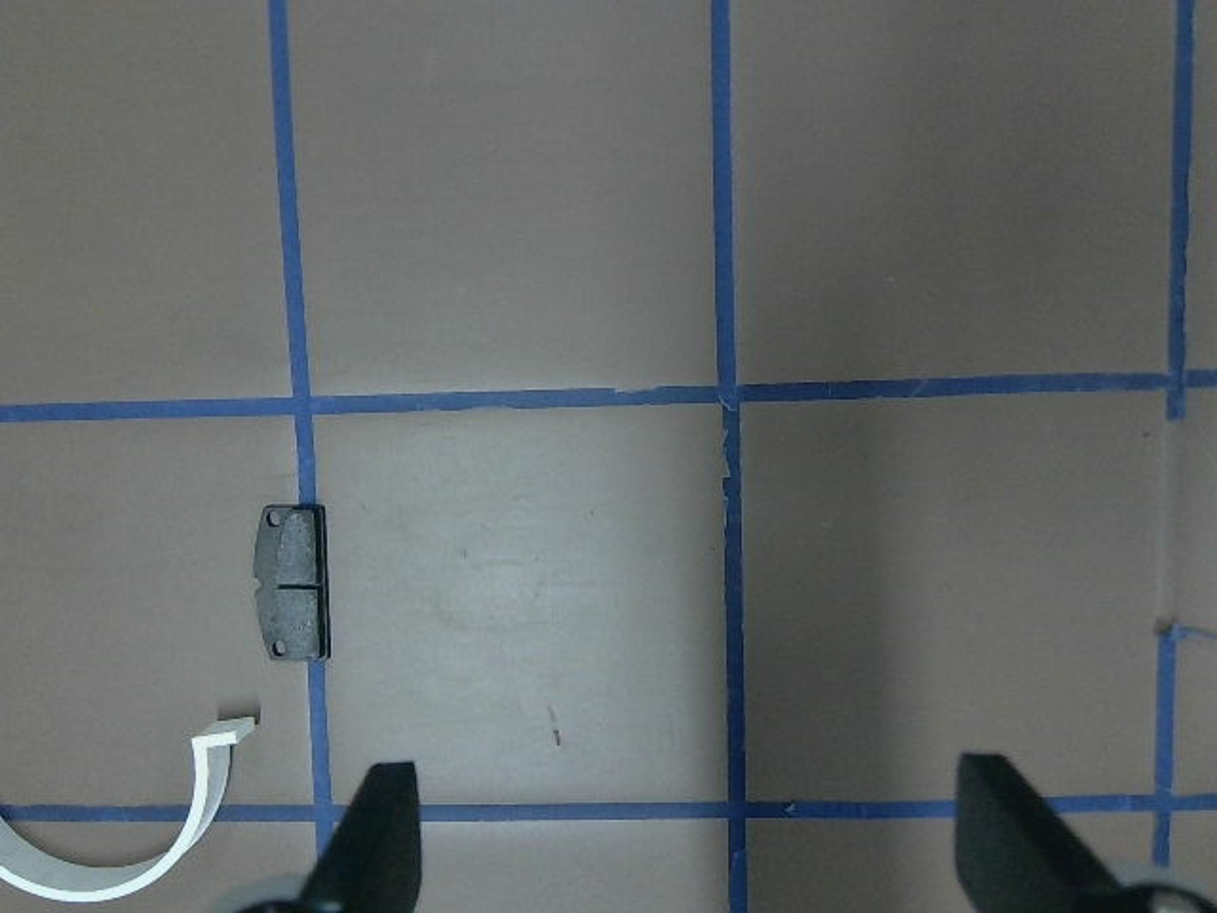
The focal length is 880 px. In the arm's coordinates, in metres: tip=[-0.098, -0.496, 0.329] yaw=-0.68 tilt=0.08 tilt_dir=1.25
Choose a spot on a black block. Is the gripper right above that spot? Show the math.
Black block: pixel (291, 581)
Where the gripper would land: (658, 539)
Error right in the picture ≈ -0.207 m
Error up in the picture ≈ -0.019 m
Picture right, in the arm's axes = (cos(yaw), sin(yaw)) = (cos(-0.68), sin(-0.68)) = (0.778, -0.629)
Picture up, in the arm's axes = (-sin(yaw), cos(yaw)) = (0.629, 0.778)
Move = error right * picture right + error up * picture up = -0.207 * (0.778, -0.629) + (-0.019) * (0.629, 0.778) = (-0.173, 0.115) m
New position = tip + move = (-0.098, -0.496) + (-0.173, 0.115) = (-0.271, -0.381) m
Length of the move = sqrt((-0.173)^2 + 0.115^2) = 0.208 m
Lined up (within 0.02 m)? 0.208 >= 0.02, so no
